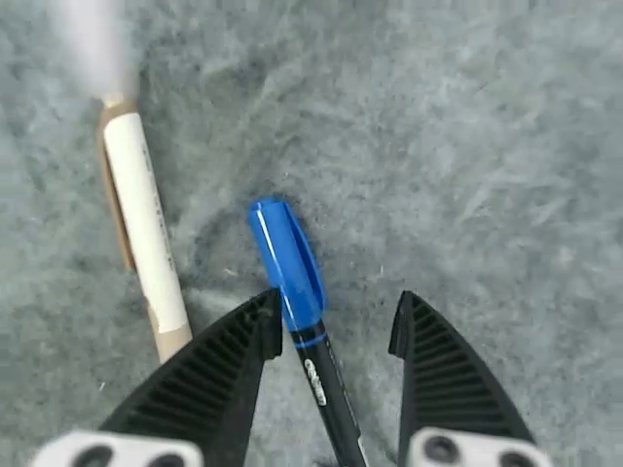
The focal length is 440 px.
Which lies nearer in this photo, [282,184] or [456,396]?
[456,396]

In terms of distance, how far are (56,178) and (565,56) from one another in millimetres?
161

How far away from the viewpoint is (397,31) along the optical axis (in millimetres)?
131

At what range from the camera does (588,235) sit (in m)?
0.140

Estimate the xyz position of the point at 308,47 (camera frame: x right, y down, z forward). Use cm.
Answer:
(-0.4, -5.6, 13.2)

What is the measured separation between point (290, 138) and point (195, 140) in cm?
3.0

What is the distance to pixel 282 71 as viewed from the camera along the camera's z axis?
133 mm

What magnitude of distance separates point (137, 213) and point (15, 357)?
0.068m

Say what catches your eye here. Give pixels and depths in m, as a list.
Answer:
- blue cap [293, 264]: 0.132 m

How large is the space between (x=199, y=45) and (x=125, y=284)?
7.8 centimetres

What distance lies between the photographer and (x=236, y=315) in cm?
11.3

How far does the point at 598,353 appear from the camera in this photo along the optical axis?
14.6cm

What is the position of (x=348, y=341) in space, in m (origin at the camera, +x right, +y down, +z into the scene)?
(0.009, 0.035, 0.144)

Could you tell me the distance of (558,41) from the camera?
0.133 metres

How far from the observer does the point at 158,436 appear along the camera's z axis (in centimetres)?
7.8

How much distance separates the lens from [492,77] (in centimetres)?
13.3
